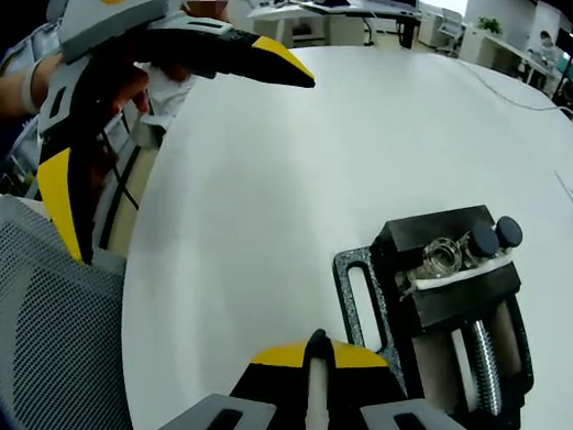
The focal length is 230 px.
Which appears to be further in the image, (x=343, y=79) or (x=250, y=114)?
(x=343, y=79)

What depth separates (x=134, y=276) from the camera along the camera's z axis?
0.167 metres

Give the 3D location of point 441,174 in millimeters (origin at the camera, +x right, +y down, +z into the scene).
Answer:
(145, -41, 183)

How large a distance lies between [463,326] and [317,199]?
0.138m

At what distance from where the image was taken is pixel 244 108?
11.21 inches

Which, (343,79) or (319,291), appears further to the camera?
(343,79)

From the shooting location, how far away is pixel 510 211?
14.9 centimetres

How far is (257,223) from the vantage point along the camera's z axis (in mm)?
177

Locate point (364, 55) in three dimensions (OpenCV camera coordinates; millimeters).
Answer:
(150, -339, 386)

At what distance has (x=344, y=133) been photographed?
22.8cm

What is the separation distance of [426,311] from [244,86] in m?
0.375

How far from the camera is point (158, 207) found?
20.5cm

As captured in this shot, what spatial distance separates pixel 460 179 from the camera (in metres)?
0.177

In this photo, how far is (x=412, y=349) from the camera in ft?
0.306

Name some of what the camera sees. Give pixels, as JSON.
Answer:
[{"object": "grey mesh chair", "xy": [40, 326]}, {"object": "open glass vial", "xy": [440, 251]}]

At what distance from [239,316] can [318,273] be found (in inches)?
2.35

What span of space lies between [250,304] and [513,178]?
301 mm
